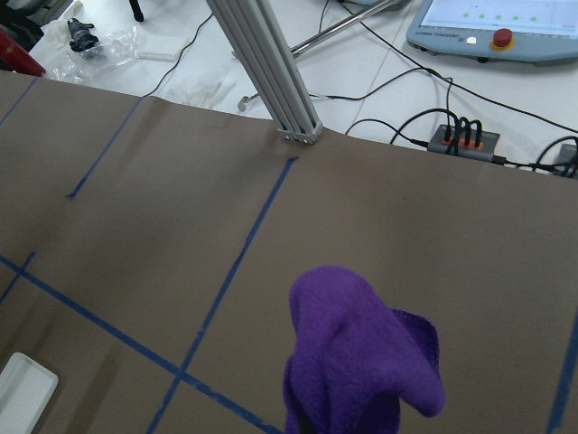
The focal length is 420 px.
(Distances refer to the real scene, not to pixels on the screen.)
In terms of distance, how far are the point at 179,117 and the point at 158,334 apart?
0.404m

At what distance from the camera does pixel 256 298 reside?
1.806 feet

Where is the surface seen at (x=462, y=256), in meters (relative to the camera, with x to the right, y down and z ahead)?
(0.200, 0.047, 0.484)

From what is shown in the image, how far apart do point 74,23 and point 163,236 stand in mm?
997

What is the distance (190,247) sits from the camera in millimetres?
631

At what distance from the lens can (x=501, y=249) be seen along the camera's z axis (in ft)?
1.552

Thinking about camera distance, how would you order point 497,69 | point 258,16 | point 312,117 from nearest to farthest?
point 258,16 → point 312,117 → point 497,69

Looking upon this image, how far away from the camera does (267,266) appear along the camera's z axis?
569 millimetres

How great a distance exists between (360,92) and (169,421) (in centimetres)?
63.1

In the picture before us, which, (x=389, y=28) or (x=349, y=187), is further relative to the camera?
(x=389, y=28)

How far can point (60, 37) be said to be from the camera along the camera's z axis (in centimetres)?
130.8

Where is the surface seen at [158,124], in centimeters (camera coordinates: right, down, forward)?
(-25.0, -17.4, 79.4)

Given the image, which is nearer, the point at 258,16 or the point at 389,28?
the point at 258,16

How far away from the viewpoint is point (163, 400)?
0.529 m

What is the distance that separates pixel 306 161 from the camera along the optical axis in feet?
2.064

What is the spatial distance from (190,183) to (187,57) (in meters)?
0.502

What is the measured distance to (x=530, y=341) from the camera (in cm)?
42.2

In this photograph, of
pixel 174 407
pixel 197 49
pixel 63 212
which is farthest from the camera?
pixel 197 49

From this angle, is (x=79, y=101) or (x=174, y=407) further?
(x=79, y=101)

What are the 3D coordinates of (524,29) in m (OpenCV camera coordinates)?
(0.392, -0.311, 0.696)

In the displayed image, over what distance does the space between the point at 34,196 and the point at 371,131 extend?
2.182 ft

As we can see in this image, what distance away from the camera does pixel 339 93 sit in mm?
814

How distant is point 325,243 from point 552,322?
10.44 inches
